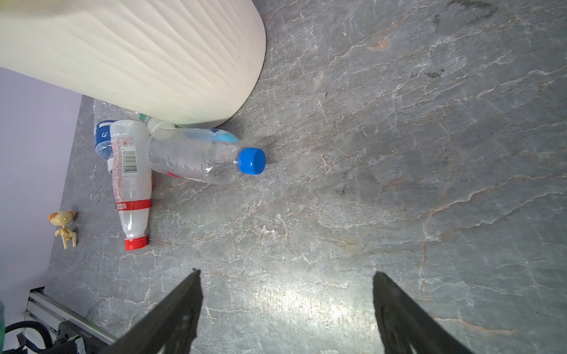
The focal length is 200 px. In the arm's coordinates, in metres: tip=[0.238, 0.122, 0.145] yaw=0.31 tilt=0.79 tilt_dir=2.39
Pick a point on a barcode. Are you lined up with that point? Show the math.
Barcode: at (130, 159)
Going straight down, the gripper lands at: (339, 244)
Offset right in the picture: about -0.329 m
Offset up in the picture: about 0.114 m
Picture right, in the arm's axes = (cos(yaw), sin(yaw)) = (cos(0.31), sin(0.31)) = (0.952, 0.305)
Picture up, in the arm's axes = (-sin(yaw), cos(yaw)) = (-0.305, 0.952)
Move = offset right * picture right + offset up * picture up = -0.329 * (0.952, 0.305) + 0.114 * (-0.305, 0.952) = (-0.348, 0.008) m
Target = tip + move = (0.238, 0.122) + (-0.348, 0.008) = (-0.110, 0.130) m
Distance to move = sqrt((-0.348)^2 + 0.008^2) = 0.348 m
Lined up (within 0.02 m)? 0.348 >= 0.02, so no
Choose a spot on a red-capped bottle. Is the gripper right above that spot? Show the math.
Red-capped bottle: at (131, 183)
Going straight down, the gripper lands at: (339, 244)
Offset right in the picture: about -0.326 m
Offset up in the picture: about 0.076 m
Picture right, in the arm's axes = (cos(yaw), sin(yaw)) = (cos(0.31), sin(0.31)) = (0.952, 0.305)
Picture up, in the arm's axes = (-sin(yaw), cos(yaw)) = (-0.305, 0.952)
Move = offset right * picture right + offset up * picture up = -0.326 * (0.952, 0.305) + 0.076 * (-0.305, 0.952) = (-0.334, -0.027) m
Target = tip + move = (0.238, 0.122) + (-0.334, -0.027) = (-0.096, 0.095) m
Distance to move = sqrt((-0.334)^2 + (-0.027)^2) = 0.335 m
Lined up (within 0.02 m)? 0.335 >= 0.02, so no
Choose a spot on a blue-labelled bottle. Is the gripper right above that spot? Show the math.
Blue-labelled bottle: at (103, 134)
Going straight down, the gripper lands at: (339, 244)
Offset right in the picture: about -0.400 m
Offset up in the picture: about 0.162 m
Picture right, in the arm's axes = (cos(yaw), sin(yaw)) = (cos(0.31), sin(0.31)) = (0.952, 0.305)
Picture up, in the arm's axes = (-sin(yaw), cos(yaw)) = (-0.305, 0.952)
Move = offset right * picture right + offset up * picture up = -0.400 * (0.952, 0.305) + 0.162 * (-0.305, 0.952) = (-0.430, 0.032) m
Target = tip + move = (0.238, 0.122) + (-0.430, 0.032) = (-0.192, 0.154) m
Distance to move = sqrt((-0.430)^2 + 0.032^2) = 0.431 m
Lined up (within 0.02 m)? 0.431 >= 0.02, so no
